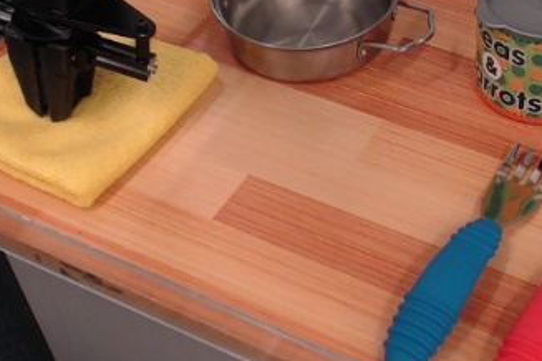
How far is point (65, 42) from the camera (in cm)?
46.3
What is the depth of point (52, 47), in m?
0.465
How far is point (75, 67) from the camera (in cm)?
46.7
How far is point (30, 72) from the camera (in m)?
0.479
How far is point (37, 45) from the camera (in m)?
0.473
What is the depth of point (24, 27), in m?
0.468
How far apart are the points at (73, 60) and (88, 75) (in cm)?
3.7
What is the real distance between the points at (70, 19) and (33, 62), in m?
0.040
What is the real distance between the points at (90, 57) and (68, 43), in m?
0.013
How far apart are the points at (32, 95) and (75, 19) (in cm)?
5.8
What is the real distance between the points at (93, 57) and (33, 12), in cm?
3.4
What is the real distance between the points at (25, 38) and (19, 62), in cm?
1.5
